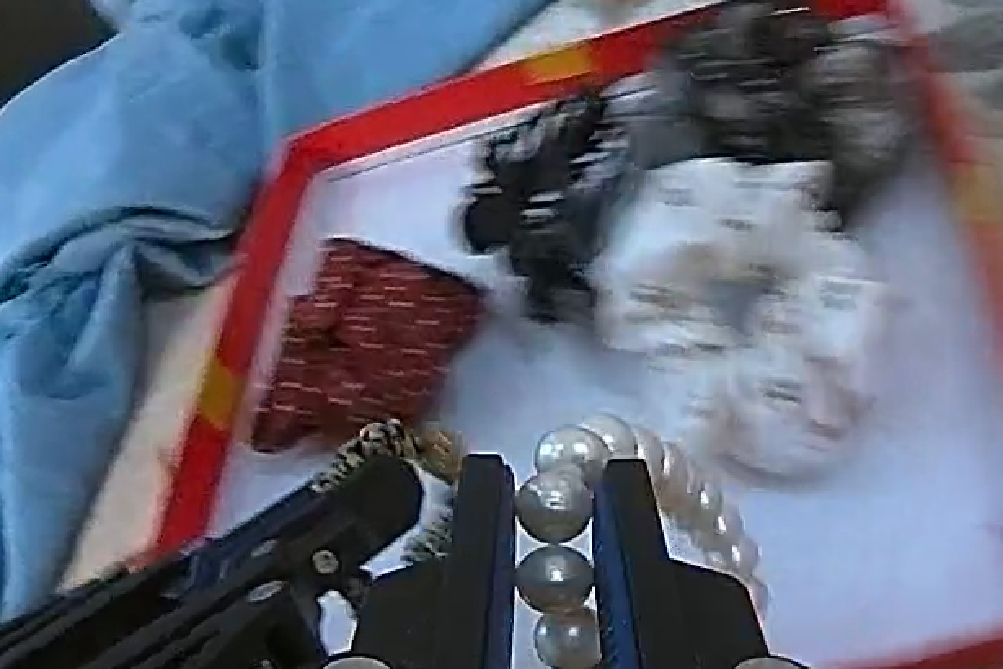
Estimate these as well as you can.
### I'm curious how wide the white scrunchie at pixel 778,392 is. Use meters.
around 0.077 m

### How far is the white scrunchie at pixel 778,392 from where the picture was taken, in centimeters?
around 24.7 cm

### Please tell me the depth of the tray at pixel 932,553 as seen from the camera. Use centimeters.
around 22.3 cm

